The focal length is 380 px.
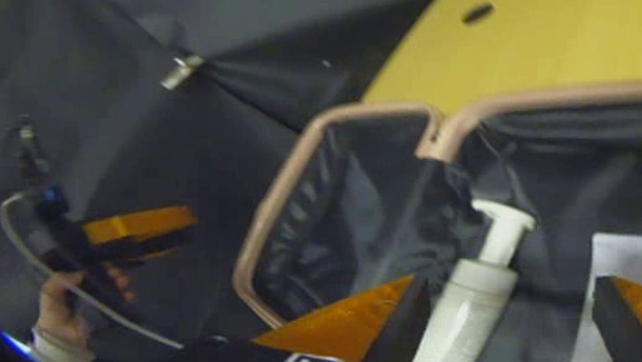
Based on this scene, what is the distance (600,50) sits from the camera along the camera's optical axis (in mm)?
299

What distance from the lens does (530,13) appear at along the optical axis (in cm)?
41.3

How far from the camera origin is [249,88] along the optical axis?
2.313 ft

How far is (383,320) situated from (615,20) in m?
0.419

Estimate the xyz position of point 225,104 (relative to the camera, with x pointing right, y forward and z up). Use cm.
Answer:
(-20.9, 72.4, 16.1)

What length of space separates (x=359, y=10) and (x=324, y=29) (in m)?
0.071

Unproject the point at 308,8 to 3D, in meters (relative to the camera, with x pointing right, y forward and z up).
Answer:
(-0.050, 0.573, 0.315)

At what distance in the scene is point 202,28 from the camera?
571mm

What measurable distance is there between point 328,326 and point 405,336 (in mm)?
28

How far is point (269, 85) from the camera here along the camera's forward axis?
2.334 feet

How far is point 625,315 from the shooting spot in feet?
0.286

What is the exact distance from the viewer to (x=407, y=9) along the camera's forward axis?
594mm

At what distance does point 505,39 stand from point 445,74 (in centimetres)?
12.1

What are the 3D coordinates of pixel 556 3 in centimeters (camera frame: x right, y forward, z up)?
(28.4, 37.2, 27.2)

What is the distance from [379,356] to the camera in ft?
0.315

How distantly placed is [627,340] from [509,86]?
0.422 metres

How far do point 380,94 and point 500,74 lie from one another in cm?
30.6

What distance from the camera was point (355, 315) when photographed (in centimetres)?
12.5
